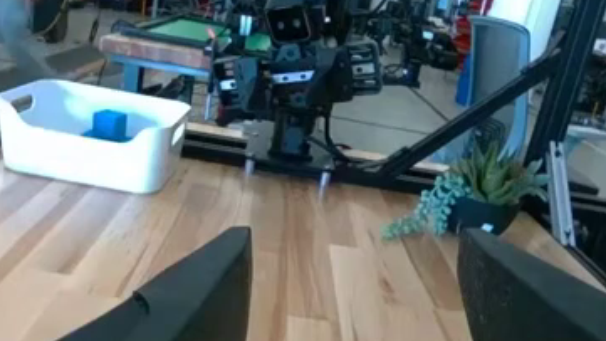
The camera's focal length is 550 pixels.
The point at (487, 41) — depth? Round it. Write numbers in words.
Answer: seven feet
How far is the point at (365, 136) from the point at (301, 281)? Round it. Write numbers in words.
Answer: nine feet
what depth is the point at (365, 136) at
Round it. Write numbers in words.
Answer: ten feet
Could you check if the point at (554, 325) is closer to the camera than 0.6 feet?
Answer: yes
